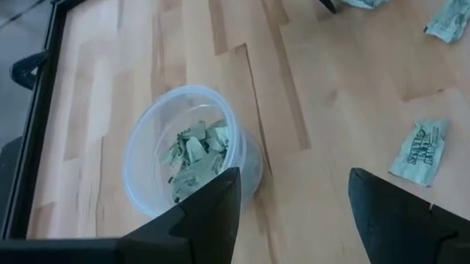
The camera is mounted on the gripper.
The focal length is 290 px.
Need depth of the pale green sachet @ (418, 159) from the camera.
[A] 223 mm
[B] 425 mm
[A] 223 mm

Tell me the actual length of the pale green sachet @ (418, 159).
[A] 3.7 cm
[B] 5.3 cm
[B] 5.3 cm

